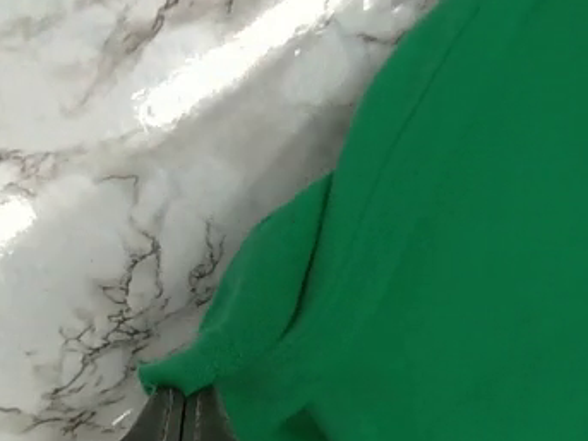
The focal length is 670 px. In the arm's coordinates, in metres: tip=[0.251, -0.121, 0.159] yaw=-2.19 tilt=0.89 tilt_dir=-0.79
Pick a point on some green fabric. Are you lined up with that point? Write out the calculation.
Green fabric: at (499, 321)
Where the gripper would land if it went straight down: (135, 356)
Error right in the picture ≈ 0.138 m
Error up in the picture ≈ 0.015 m
Picture right, in the arm's axes = (cos(yaw), sin(yaw)) = (cos(-2.19), sin(-2.19)) = (-0.580, -0.814)
Picture up, in the arm's axes = (-sin(yaw), cos(yaw)) = (0.814, -0.580)
Move = error right · picture right + error up · picture up = 0.138 · (-0.580, -0.814) + 0.015 · (0.814, -0.580) = (-0.068, -0.121) m
New position = tip + move = (0.251, -0.121) + (-0.068, -0.121) = (0.183, -0.242) m
Length of the move = √((-0.068)² + (-0.121)²) = 0.139 m
Lined up (within 0.02 m)? 0.139 ≥ 0.02, so no
